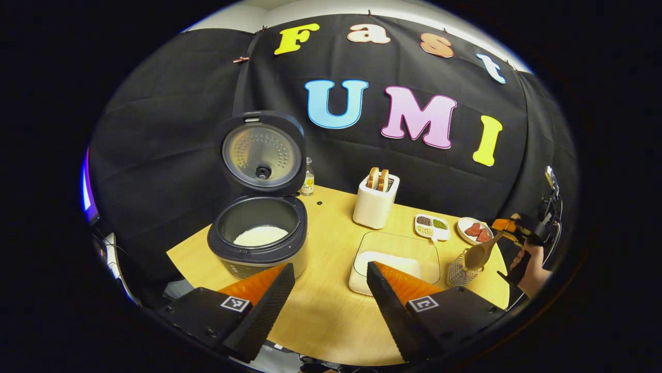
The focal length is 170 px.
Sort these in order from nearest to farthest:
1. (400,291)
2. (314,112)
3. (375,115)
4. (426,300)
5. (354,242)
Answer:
(426,300) < (400,291) < (354,242) < (375,115) < (314,112)

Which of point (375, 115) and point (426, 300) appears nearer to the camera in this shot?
point (426, 300)

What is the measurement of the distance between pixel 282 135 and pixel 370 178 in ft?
1.163

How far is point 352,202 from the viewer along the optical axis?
768 mm

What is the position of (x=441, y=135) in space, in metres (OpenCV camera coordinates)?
(0.534, -0.297, 0.628)

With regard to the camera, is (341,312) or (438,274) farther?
(438,274)

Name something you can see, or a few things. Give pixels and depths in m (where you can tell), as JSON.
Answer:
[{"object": "metal mesh chopstick holder", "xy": [459, 272]}, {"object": "wooden spoon", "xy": [480, 254]}, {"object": "small bottle", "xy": [307, 178]}, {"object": "white toaster", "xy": [376, 201], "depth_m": 0.535}, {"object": "rice cooker", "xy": [259, 243]}]

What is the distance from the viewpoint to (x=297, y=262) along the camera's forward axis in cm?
32.6

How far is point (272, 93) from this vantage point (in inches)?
30.99

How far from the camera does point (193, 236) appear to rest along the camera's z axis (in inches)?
16.93

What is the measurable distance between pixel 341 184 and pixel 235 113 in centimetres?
87.7

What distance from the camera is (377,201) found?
532mm

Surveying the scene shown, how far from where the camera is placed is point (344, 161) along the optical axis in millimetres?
837

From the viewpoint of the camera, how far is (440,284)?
322 millimetres

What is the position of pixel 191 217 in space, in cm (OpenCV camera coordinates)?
(-83.7, 18.8, 72.0)

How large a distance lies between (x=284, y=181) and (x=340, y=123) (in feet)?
1.656

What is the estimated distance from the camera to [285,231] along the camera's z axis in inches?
18.56

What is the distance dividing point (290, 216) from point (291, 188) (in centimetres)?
8.8
